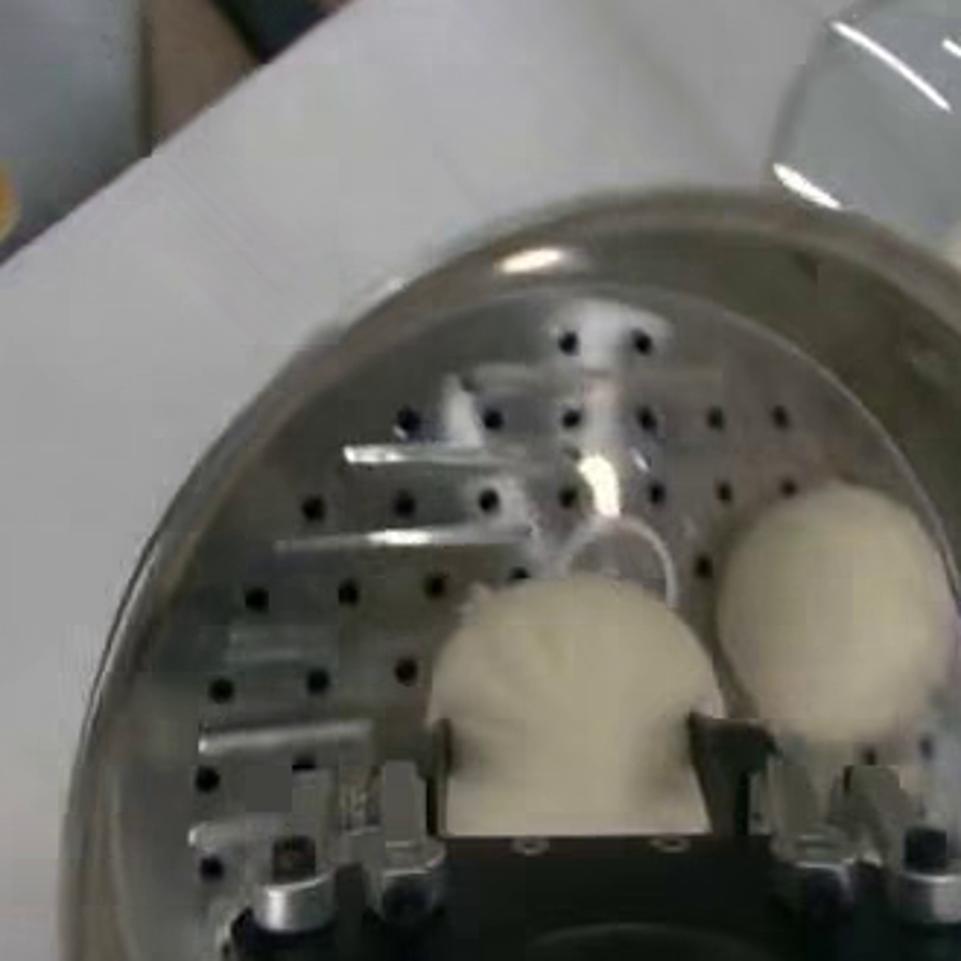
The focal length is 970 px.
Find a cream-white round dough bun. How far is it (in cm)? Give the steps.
Pixel: (833, 603)
Edges: (795, 500), (880, 739)
Span in pixels = √((880 - 795)² + (739 - 500)²) = 254 px
Actual span ≈ 7.4 cm
Distance = focal length · actual span / span in pixels = 970 · 7.4 / 254 = 28.3 cm
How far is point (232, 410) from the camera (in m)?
0.393
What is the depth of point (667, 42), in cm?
46.4
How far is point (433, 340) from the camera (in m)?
0.270
